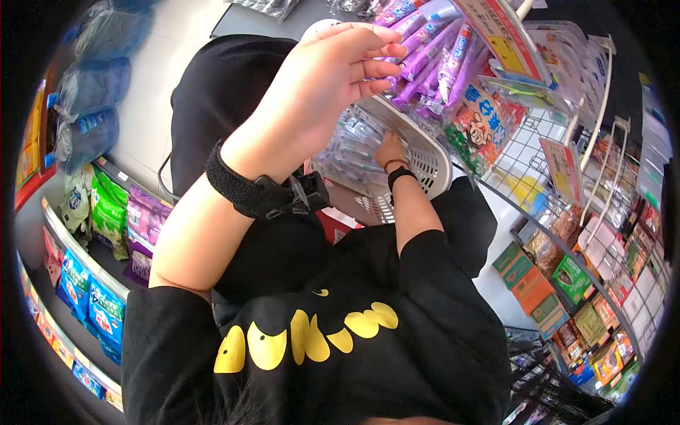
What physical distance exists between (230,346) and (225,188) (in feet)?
0.453

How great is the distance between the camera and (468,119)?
1.256ft

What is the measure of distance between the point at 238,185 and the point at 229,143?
30mm

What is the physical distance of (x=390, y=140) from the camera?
0.530 metres

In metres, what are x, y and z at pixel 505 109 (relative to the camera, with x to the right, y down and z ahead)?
(0.371, -0.239, 0.361)

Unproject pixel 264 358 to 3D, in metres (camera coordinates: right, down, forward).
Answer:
(-0.068, 0.121, 0.141)

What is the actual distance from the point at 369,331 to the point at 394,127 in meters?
0.587

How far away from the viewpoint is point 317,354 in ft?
0.587

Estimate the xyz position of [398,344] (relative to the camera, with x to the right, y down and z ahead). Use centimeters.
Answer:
(5.3, 13.4, 18.6)

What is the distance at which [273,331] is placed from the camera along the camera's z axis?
0.163 metres

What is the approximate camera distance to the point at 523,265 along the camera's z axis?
3.384ft

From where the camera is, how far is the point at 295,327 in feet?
0.591

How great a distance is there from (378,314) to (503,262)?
1414 millimetres

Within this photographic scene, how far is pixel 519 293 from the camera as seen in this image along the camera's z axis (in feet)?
3.105

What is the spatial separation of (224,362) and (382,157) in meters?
0.501

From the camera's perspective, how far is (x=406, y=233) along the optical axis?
13.15 inches

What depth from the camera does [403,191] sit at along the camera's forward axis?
1.289ft
